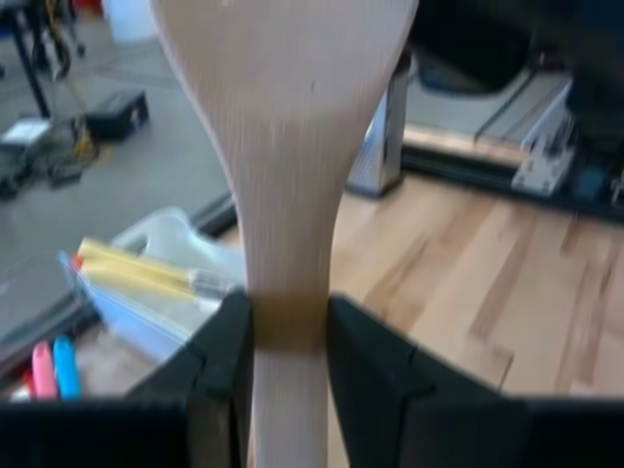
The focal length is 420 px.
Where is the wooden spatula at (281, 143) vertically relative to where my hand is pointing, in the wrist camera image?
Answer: Up: 1.7 inches
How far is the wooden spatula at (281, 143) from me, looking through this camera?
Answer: ~3.6 inches
